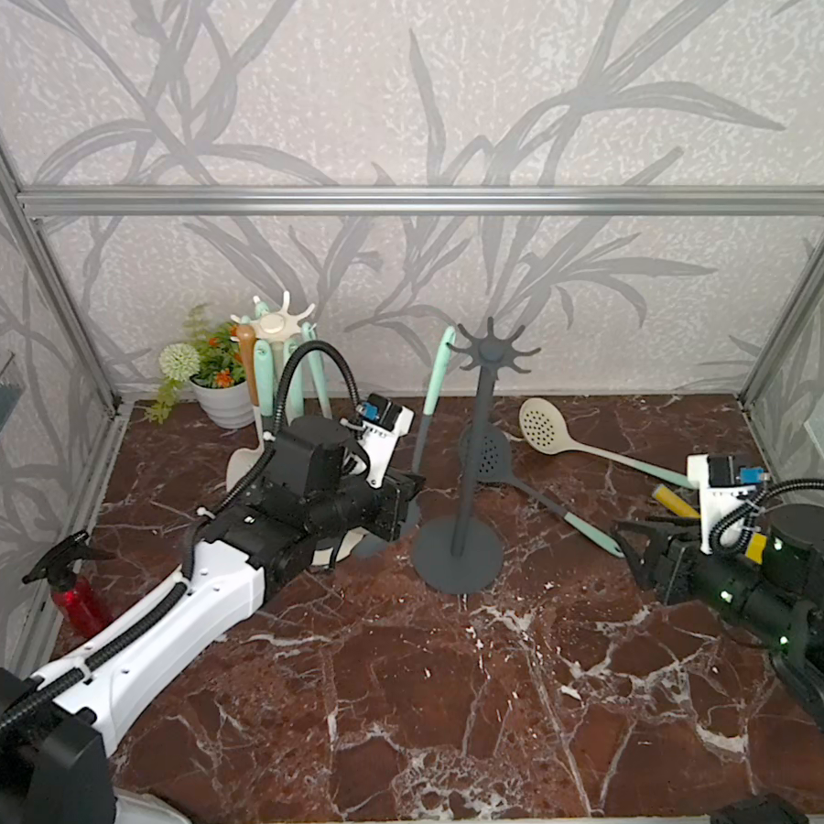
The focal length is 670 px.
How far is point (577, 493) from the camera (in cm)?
109.6
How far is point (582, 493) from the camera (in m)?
1.10
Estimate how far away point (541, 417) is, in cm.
116.9
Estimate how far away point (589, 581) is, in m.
0.99
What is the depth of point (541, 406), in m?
1.17
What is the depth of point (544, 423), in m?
1.17
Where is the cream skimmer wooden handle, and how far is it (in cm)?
(247, 333), 72.6 cm
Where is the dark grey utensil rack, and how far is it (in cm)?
(453, 556), 101.4 cm
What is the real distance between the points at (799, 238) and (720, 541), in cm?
67.6
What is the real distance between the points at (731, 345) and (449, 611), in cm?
70.2
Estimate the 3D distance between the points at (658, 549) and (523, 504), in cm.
45.9
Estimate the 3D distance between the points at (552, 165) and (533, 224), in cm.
9.4
